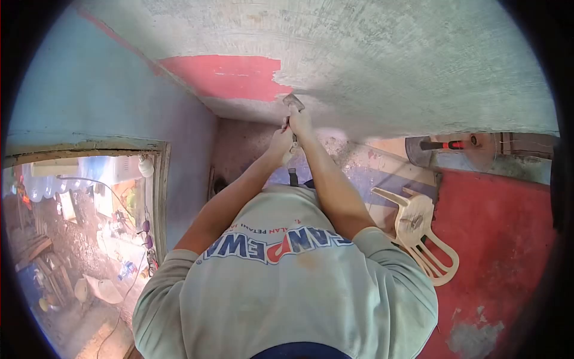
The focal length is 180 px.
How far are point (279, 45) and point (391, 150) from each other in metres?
1.370

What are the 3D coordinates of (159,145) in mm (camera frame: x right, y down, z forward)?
(-497, -164, 586)

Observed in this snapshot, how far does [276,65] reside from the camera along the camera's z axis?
0.412m

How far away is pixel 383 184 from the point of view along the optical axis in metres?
1.466

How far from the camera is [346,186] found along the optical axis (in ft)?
1.285

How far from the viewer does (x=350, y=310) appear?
16.1 centimetres

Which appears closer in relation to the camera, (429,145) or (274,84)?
(274,84)

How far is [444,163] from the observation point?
4.017ft

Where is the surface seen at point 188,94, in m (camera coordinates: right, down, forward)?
(-0.427, -0.410, 0.656)

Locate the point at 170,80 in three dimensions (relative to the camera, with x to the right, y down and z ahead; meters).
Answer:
(-0.415, -0.383, 0.486)

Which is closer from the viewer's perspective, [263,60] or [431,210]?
[263,60]

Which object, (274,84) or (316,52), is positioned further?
(274,84)

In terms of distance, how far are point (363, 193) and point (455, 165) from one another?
3.316 feet

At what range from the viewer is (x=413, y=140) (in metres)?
1.329

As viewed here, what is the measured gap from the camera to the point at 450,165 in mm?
1194

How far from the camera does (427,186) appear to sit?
154.5 cm

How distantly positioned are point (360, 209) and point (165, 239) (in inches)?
32.70

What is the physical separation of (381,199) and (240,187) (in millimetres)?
1457

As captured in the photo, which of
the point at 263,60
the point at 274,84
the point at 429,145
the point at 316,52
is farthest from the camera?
the point at 429,145

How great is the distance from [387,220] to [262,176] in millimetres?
1477

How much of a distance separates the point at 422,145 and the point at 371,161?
21.38 inches

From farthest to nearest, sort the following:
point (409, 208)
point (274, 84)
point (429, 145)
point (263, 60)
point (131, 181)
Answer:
point (429, 145)
point (409, 208)
point (131, 181)
point (274, 84)
point (263, 60)

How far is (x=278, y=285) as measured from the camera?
0.198 m
